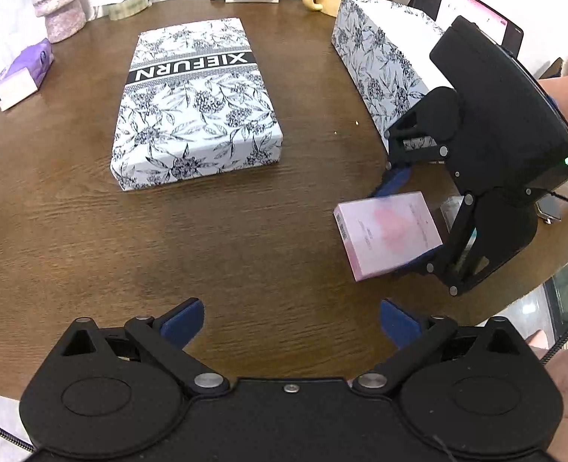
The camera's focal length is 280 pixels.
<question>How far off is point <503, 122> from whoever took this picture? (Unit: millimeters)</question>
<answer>85</answer>
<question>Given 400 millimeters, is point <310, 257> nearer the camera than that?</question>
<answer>Yep.</answer>
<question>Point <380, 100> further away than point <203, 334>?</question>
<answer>Yep.</answer>
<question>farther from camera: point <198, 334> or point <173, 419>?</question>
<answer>point <198, 334></answer>
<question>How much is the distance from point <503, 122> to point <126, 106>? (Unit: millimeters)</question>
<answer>307</answer>
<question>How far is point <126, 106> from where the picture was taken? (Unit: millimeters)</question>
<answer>234</answer>
